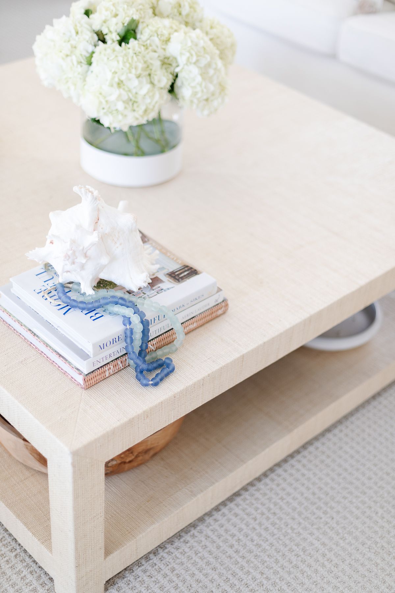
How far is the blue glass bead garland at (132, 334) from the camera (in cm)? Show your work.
Edges: (59, 282), (158, 384)
Real span ≈ 23.9 cm
Span in pixels = √((158 − 59)² + (384 − 282)²) = 142 px
Focal length ≈ 1190 px
Depth = focal length × real span / span in pixels = 1190 × 23.9 / 142 = 200.3 cm
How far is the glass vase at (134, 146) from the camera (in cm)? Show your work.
Edges: (80, 143), (181, 143)
Real span ≈ 21.1 cm
Span in pixels = 181 − 80 = 101 px
Depth = focal length × real span / span in pixels = 1190 × 21.1 / 101 = 248.6 cm
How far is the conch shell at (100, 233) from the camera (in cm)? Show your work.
Edges: (49, 212), (155, 273)
Real span ≈ 20.7 cm
Span in pixels = √((155 − 49)² + (273 − 212)²) = 122 px
Depth = focal length × real span / span in pixels = 1190 × 20.7 / 122 = 201.9 cm
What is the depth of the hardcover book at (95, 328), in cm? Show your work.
Edges: (30, 308), (215, 280)
Real span ≈ 32.1 cm
Span in pixels = √((215 − 30)² + (308 − 280)²) = 187 px
Depth = focal length × real span / span in pixels = 1190 × 32.1 / 187 = 204.3 cm
